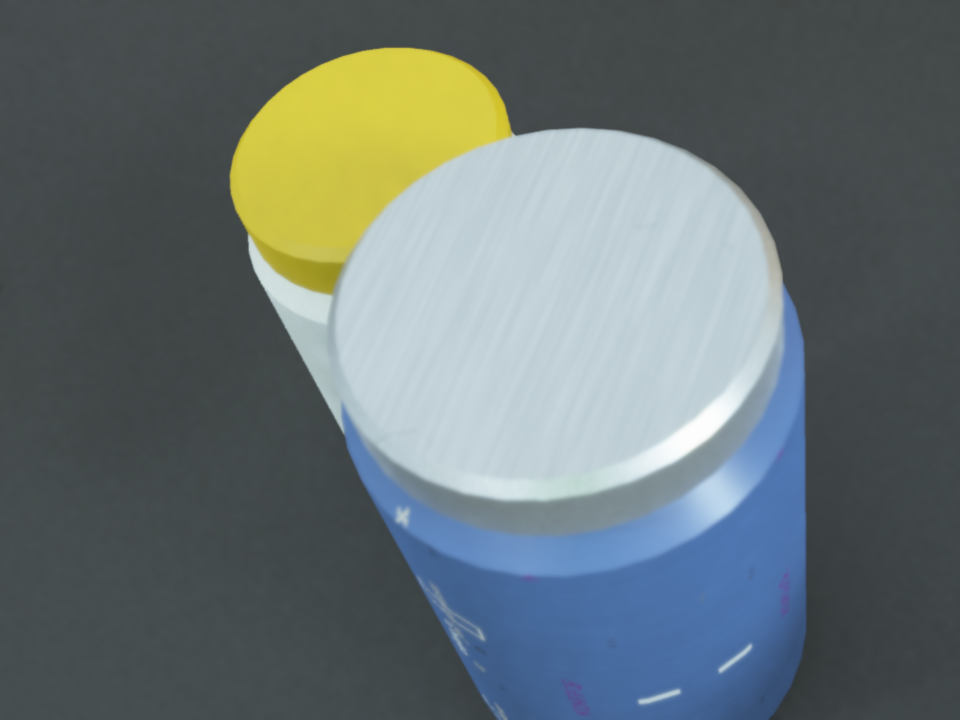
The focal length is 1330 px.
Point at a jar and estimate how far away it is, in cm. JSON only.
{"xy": [586, 425], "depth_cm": 18.6}
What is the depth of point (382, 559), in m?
0.32
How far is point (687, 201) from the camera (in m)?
0.20
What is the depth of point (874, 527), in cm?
30.3
